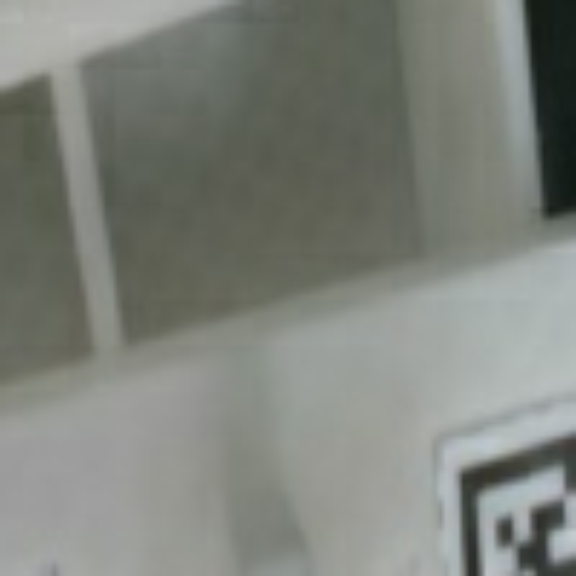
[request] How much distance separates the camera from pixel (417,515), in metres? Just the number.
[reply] 0.121
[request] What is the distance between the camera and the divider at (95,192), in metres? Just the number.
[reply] 0.121
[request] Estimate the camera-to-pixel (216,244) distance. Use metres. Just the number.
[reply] 0.166
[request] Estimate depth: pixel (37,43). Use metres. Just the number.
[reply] 0.111
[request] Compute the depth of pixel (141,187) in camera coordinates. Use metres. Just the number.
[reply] 0.162
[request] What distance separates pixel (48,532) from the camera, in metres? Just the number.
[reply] 0.112
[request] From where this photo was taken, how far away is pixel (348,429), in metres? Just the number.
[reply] 0.118
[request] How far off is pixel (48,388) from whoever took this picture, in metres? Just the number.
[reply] 0.115
